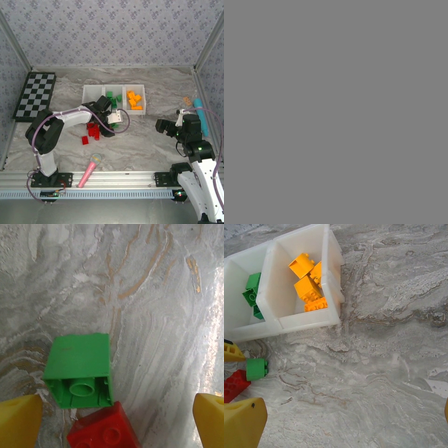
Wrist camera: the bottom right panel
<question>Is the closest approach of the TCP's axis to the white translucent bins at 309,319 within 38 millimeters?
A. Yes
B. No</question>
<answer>B</answer>
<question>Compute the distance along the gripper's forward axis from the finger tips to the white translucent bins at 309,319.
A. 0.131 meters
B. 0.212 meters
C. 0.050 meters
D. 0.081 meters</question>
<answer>B</answer>
